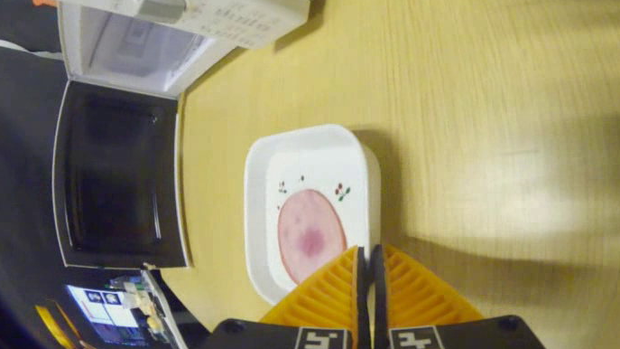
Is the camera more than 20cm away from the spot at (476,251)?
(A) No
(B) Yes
A
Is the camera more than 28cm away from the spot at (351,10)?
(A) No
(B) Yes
A
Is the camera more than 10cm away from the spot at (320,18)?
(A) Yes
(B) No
A
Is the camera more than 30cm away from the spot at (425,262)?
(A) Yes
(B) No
B
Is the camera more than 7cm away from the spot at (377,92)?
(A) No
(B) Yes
B
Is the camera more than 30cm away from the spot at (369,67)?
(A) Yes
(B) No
B
